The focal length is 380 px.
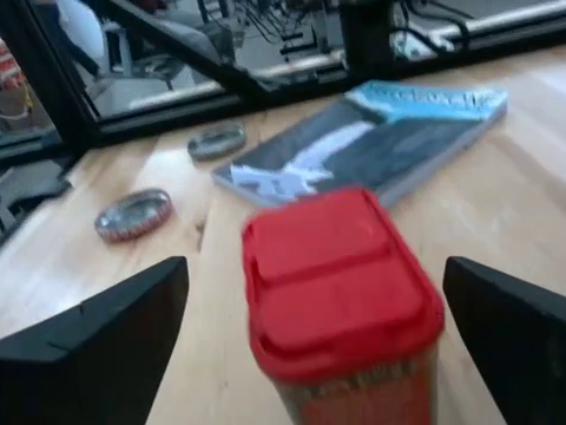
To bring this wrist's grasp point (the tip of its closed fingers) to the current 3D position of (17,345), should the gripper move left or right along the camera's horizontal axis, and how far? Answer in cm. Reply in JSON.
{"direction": "left", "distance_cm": 5.2}

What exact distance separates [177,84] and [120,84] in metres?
0.325

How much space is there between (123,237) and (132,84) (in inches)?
88.45

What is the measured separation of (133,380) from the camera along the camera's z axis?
7.4 centimetres

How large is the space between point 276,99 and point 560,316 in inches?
15.81

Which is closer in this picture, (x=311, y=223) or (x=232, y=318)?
(x=311, y=223)

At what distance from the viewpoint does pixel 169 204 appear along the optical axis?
308 mm

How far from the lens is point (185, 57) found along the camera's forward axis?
0.414 metres

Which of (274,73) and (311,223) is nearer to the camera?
(311,223)

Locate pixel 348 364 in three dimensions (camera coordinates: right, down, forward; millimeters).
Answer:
(15, 34, 86)

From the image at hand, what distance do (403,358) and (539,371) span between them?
0.085 ft

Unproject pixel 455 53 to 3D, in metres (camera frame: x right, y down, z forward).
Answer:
(0.188, -0.173, 0.413)

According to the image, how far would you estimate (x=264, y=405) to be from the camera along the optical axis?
6.36 inches

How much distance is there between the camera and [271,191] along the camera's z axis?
0.280 m

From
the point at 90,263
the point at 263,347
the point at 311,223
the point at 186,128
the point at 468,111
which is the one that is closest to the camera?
the point at 263,347

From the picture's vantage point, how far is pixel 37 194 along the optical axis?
383 mm

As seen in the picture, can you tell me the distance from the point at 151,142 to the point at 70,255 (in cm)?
19.4

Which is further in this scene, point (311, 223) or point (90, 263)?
point (90, 263)

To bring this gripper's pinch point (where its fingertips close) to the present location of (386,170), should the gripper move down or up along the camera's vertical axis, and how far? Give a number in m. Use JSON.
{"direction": "up", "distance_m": 0.048}

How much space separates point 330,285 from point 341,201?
37mm

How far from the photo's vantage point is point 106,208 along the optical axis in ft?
1.051

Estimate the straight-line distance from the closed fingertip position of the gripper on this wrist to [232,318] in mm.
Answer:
110

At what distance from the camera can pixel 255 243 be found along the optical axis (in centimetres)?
11.9

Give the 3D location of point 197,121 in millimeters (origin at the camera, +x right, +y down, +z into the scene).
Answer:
(-101, -108, 450)

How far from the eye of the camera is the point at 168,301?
8.9cm

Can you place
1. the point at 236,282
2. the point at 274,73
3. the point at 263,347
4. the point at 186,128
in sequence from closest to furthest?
1. the point at 263,347
2. the point at 236,282
3. the point at 186,128
4. the point at 274,73

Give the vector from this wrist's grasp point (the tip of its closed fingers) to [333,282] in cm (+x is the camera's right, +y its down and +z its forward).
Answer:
(0.2, 0.0, -1.0)
